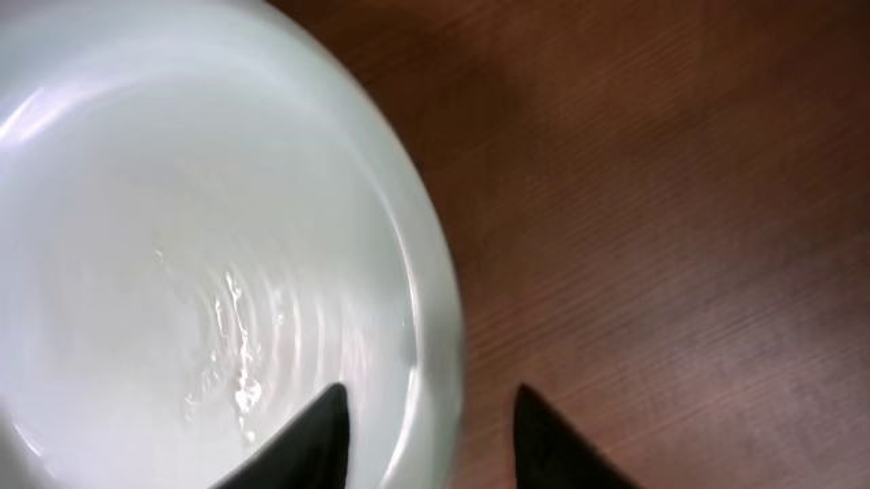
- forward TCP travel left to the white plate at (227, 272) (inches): 2.0
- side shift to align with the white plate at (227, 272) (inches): left 2.6
